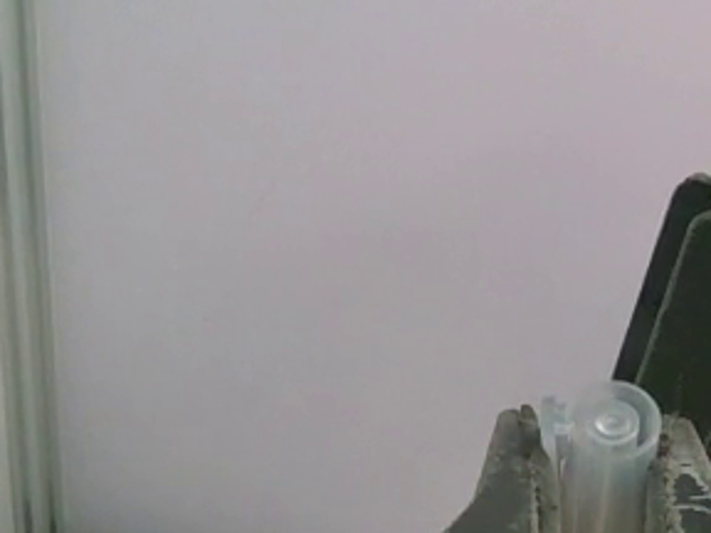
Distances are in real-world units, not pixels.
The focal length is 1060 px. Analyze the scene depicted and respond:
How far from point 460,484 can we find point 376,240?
218 millimetres

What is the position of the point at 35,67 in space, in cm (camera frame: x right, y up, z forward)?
(-24.8, 16.0, 95.6)

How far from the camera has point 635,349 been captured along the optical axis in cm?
18.5

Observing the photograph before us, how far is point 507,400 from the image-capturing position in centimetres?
85.2

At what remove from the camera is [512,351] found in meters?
0.837

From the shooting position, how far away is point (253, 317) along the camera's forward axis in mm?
938

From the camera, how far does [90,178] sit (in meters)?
0.968

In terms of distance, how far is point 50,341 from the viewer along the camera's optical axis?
3.418 ft

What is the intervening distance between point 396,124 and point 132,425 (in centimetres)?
39.8

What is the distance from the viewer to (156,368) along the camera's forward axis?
99.9 centimetres

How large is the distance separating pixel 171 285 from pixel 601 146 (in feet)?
1.311

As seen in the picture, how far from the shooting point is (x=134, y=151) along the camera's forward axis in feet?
3.083

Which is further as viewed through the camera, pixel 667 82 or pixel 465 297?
pixel 465 297

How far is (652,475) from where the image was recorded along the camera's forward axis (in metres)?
0.112

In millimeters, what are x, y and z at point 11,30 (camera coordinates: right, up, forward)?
(-259, 184, 933)

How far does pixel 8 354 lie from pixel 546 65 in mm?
562

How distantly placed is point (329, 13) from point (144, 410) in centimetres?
41.0

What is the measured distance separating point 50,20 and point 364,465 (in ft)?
1.439

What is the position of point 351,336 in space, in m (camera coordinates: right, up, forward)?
(0.002, -0.058, 0.900)
